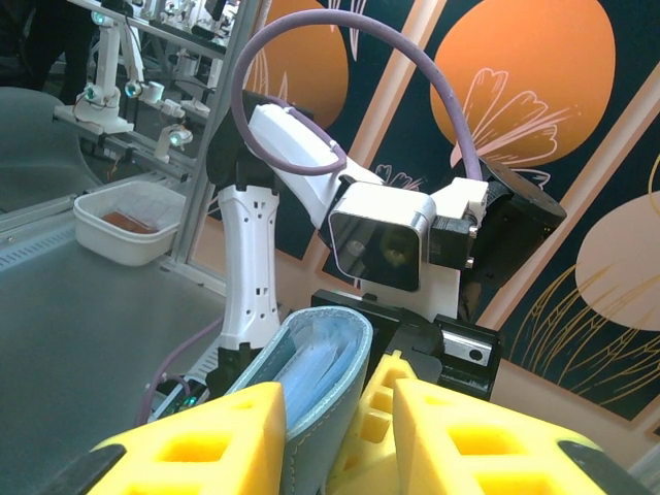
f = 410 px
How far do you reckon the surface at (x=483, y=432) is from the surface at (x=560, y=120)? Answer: It's about 0.677 m.
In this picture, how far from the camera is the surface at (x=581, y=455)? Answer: Estimated at 0.059 m.
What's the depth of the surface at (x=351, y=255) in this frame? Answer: Close to 0.194 m.
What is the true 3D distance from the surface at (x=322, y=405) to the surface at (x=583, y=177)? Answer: I get 0.690 m.
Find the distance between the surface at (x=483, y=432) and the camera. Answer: Approximately 0.070 m.
